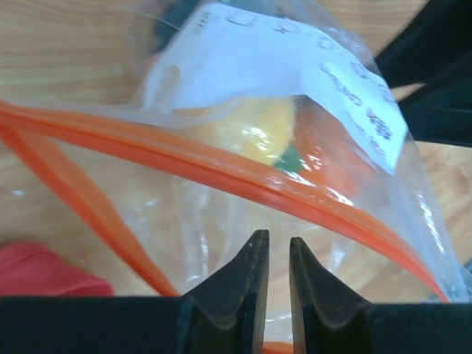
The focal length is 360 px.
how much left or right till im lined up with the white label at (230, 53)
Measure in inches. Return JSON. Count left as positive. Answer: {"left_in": 0.7}
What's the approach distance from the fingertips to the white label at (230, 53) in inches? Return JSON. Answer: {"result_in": 1.6}
